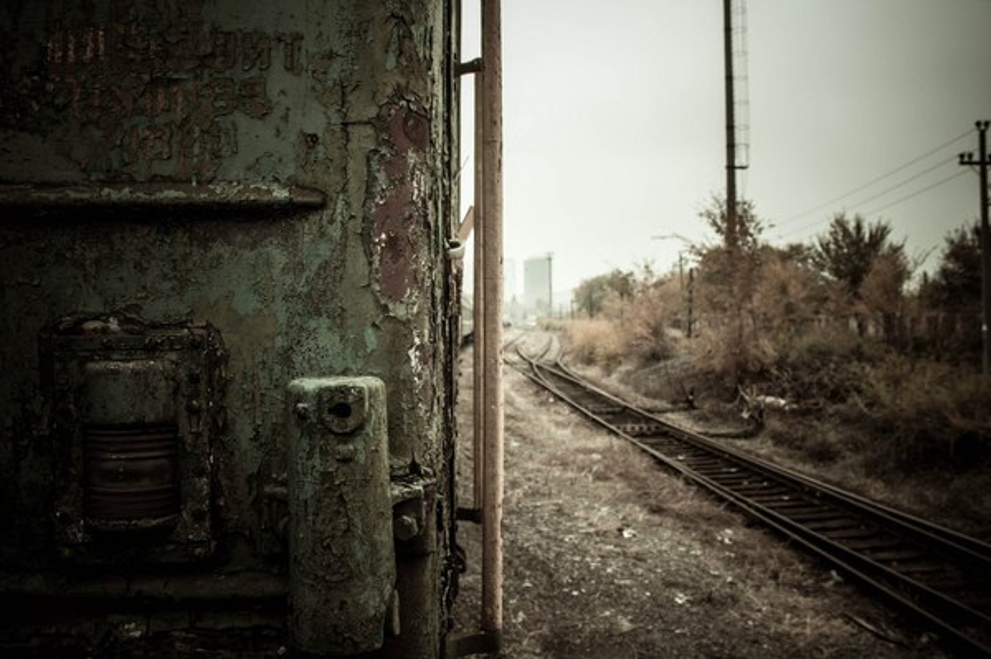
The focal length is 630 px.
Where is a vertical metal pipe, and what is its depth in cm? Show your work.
Pixel: (478, 293)
Endpoints: (478, 71), (478, 507)
Size in pixels = 507 - 71 = 436 px
Actual size ≈ 111.6 cm
Distance = focal length · actual size / size in pixels = 630 · 111.6 / 436 = 161.3 cm
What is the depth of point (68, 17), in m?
1.290
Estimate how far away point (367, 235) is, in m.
1.298
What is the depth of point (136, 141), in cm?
129.3
